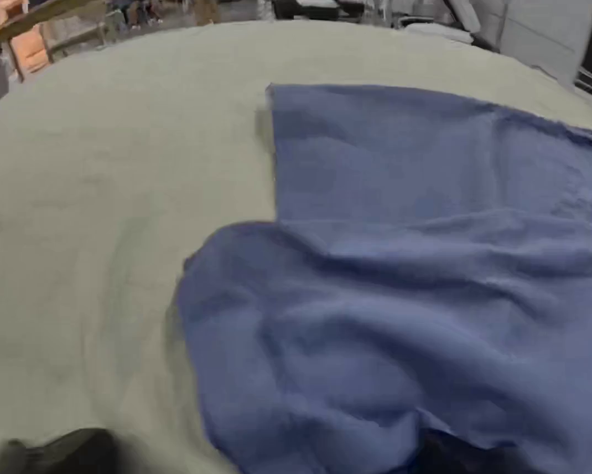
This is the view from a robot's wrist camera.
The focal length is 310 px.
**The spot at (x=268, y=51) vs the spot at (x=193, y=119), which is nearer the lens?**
The spot at (x=193, y=119).

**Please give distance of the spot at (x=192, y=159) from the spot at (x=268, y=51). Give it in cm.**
33.8 cm.

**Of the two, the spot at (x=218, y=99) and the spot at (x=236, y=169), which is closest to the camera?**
The spot at (x=236, y=169).

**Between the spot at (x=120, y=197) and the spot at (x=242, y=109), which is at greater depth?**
The spot at (x=242, y=109).

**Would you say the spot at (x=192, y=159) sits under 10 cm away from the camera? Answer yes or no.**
No.

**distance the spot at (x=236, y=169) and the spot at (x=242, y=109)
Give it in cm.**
9.8 cm.

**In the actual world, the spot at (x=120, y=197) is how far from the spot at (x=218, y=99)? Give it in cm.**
15.9 cm.

